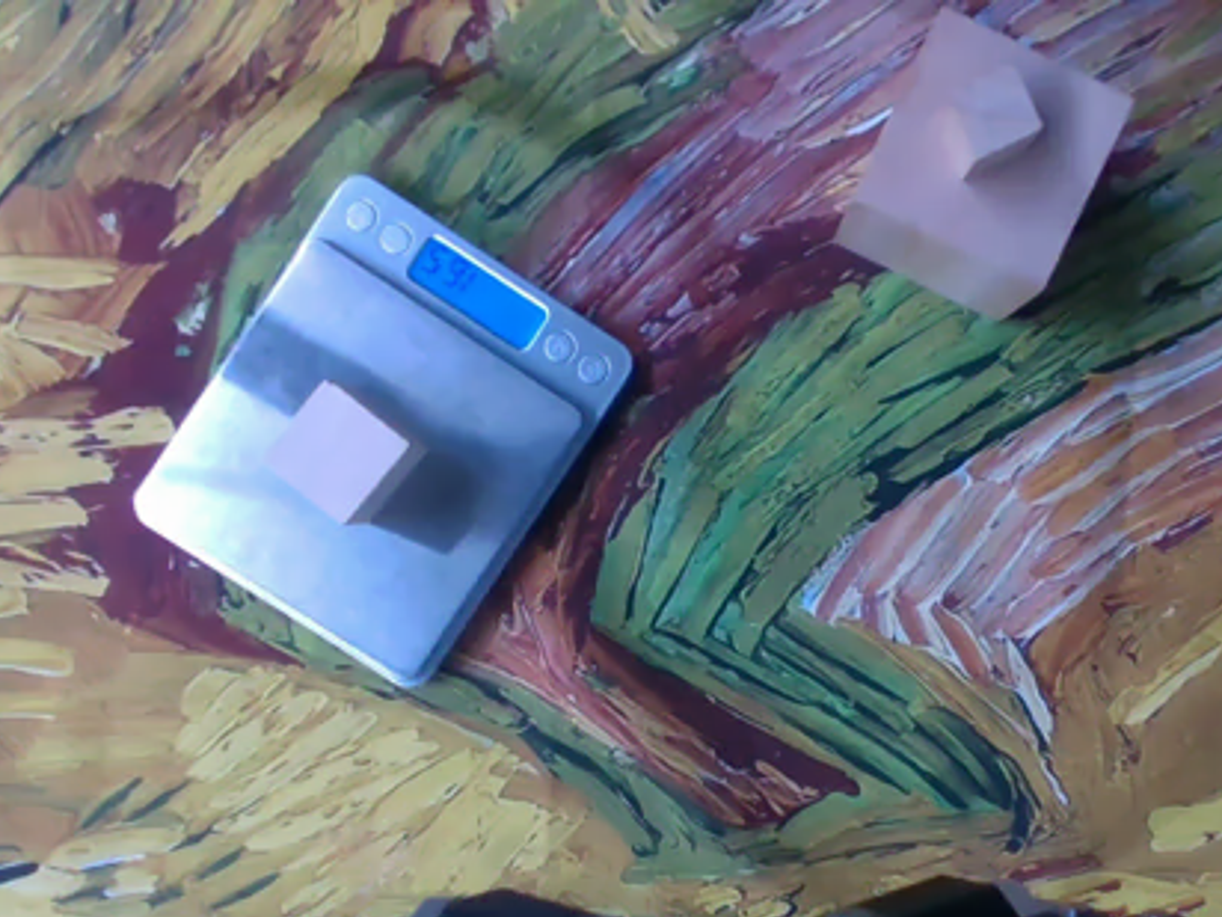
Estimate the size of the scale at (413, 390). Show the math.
Actual size ≈ 12.5 cm
Opposite edges: (270, 604), (497, 263)
Size in pixels = sqrt((497 - 270)^2 + (604 - 263)^2) = 410 px
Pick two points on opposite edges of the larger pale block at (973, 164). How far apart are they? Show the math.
Actual size ≈ 5.7 cm
Opposite edges: (887, 123), (1077, 215)
Size in pixels = sqrt((1077 - 887)^2 + (215 - 123)^2) = 211 px
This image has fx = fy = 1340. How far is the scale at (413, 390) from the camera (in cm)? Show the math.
Depth = focal length * actual size / size in pixels = 1340 * 12.5 / 410 = 40.9 cm
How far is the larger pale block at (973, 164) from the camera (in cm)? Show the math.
Depth = focal length * actual size / size in pixels = 1340 * 5.7 / 211 = 36.2 cm
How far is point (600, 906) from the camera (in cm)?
42.1
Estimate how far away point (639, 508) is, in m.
0.421
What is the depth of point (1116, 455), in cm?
42.4
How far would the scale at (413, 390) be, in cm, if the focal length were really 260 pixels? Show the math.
Depth = focal length * actual size / size in pixels = 260 * 12.5 / 410 = 7.9 cm
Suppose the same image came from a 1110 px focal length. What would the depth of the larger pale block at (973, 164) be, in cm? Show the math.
Depth = focal length * actual size / size in pixels = 1110 * 5.7 / 211 = 30.0 cm
